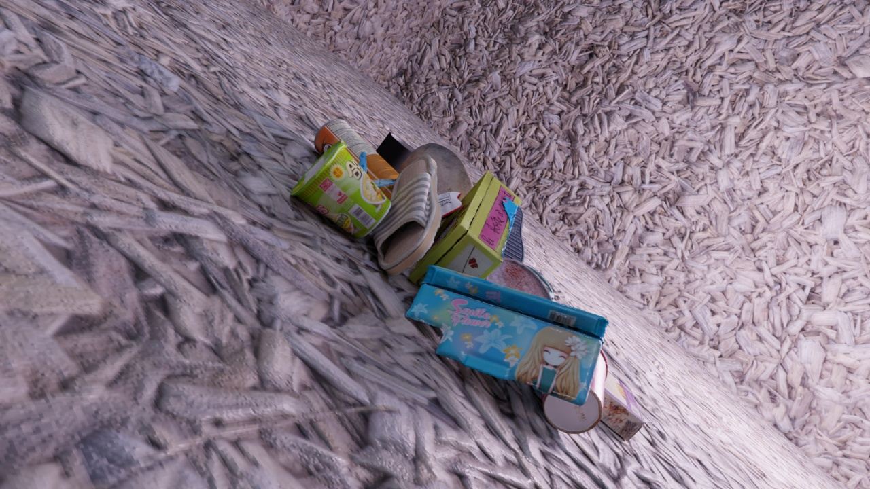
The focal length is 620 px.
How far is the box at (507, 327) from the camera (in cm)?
74.6
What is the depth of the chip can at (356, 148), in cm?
108.0
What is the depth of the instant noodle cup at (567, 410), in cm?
79.5
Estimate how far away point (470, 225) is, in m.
0.89
